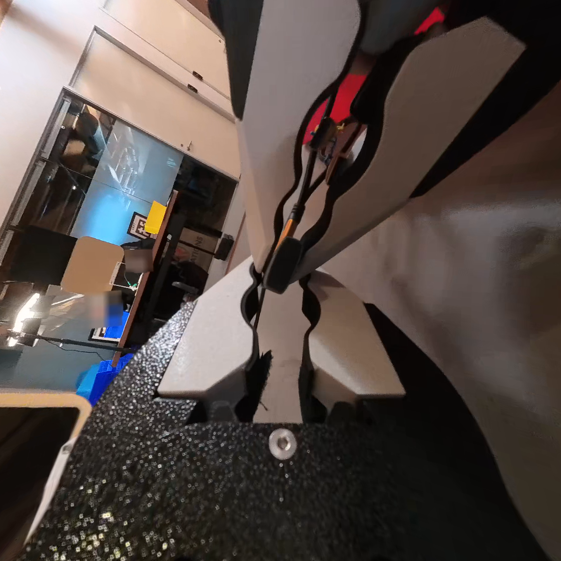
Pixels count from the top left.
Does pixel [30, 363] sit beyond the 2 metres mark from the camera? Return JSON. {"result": true}
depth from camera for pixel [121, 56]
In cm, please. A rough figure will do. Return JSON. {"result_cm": 327}
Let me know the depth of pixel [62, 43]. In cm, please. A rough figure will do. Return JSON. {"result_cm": 294}
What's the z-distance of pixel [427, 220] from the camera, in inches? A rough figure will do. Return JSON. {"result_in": 6}
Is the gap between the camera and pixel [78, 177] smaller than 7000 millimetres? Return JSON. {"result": true}
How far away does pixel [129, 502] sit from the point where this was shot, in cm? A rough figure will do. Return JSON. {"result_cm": 4}
